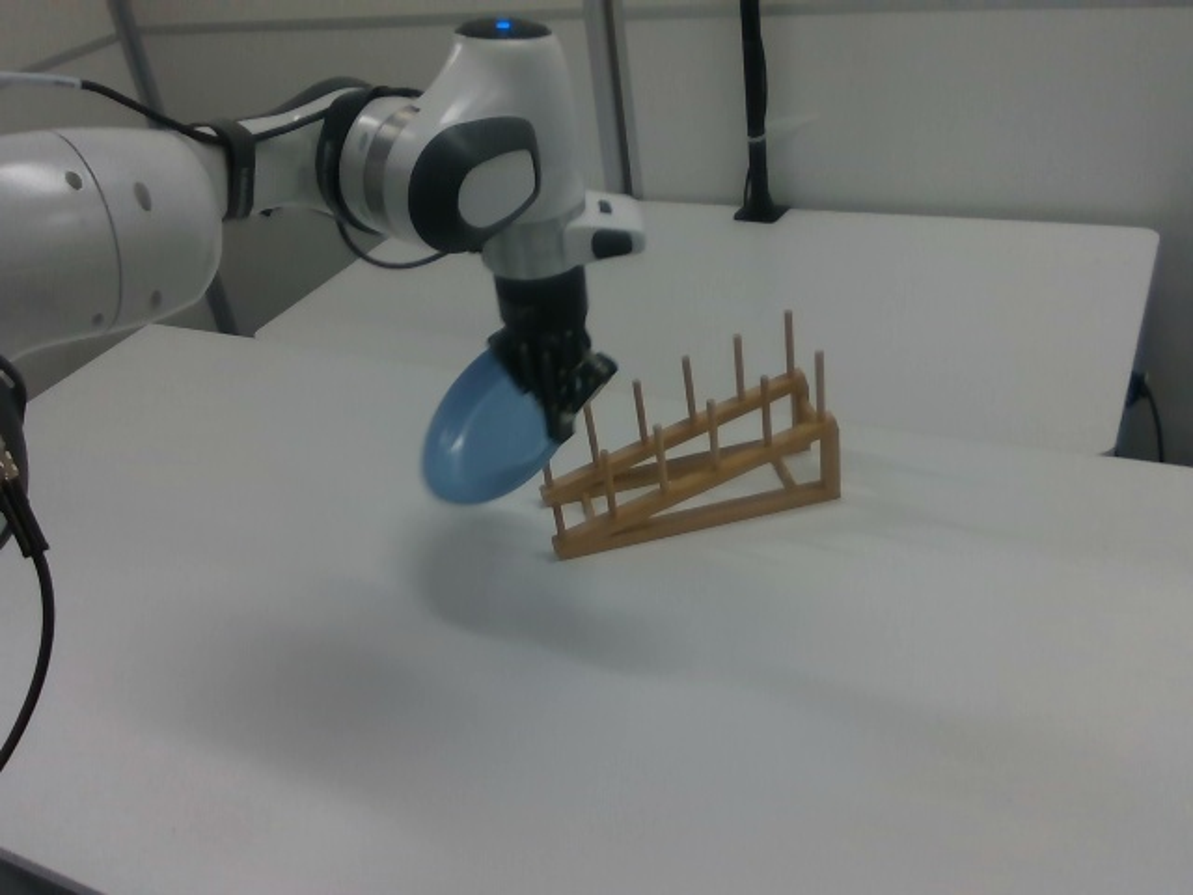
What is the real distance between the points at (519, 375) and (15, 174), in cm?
49.1
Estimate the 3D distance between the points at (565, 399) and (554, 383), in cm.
2.5
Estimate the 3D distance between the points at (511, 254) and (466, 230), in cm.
9.4
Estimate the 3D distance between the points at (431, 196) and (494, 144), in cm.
5.7
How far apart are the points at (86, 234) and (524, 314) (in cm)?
38.6
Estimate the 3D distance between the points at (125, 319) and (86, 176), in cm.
7.8
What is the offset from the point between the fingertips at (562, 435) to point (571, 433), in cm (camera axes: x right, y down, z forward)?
0.9, -0.1, -1.6
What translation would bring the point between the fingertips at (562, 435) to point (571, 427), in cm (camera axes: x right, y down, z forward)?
0.9, -0.6, -1.9
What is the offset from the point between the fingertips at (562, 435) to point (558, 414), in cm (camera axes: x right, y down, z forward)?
-0.2, -1.8, -2.9
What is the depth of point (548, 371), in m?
0.949
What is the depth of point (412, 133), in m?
0.748
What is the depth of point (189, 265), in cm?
61.3
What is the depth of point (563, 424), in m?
0.993
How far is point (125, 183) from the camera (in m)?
0.580
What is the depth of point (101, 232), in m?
0.571
